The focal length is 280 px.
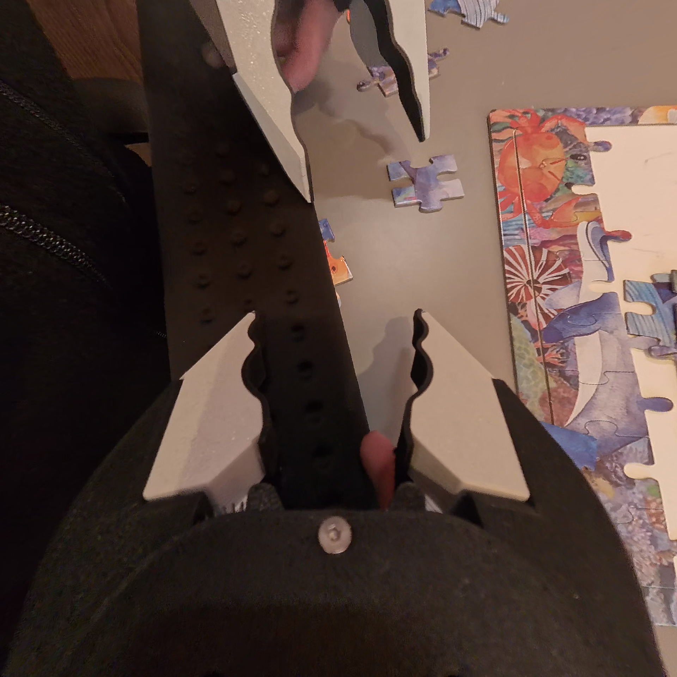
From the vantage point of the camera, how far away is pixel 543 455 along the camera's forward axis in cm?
6.7

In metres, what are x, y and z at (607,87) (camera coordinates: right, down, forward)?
(0.192, -0.179, 0.203)

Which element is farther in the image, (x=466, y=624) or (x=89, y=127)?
(x=89, y=127)

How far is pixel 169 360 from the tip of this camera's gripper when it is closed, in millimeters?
96

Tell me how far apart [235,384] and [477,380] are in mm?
75

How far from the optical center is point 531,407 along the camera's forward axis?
0.16 m

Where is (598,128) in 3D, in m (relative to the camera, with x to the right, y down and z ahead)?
(0.179, -0.144, 0.195)

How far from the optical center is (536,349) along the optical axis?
16.4 centimetres

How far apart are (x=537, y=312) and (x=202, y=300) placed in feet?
0.64

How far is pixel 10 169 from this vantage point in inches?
4.15

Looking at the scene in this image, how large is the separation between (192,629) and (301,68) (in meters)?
0.25

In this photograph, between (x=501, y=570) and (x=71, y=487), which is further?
(x=71, y=487)

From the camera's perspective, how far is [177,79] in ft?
0.65

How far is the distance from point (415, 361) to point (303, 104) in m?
0.22

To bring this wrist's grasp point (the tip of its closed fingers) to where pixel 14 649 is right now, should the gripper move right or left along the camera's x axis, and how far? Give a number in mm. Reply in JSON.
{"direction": "left", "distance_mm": 48}

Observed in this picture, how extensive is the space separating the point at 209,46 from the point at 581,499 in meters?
0.31

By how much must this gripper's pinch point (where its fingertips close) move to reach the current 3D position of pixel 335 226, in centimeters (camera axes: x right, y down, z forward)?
(-0.2, -6.0, 3.7)

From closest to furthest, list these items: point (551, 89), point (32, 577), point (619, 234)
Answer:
1. point (32, 577)
2. point (619, 234)
3. point (551, 89)

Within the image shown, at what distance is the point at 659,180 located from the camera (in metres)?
0.18

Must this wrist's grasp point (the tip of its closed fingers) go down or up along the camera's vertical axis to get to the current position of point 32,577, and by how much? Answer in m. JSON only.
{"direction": "down", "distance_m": 0.108}

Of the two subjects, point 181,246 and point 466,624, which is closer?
point 466,624

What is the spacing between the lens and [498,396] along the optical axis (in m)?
0.08

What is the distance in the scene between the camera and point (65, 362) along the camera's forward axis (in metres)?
0.12

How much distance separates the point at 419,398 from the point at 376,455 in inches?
2.29

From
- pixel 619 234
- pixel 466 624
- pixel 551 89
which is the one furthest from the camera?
pixel 551 89

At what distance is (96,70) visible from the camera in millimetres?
515

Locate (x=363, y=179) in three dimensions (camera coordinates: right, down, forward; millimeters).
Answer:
(17, -110, 197)
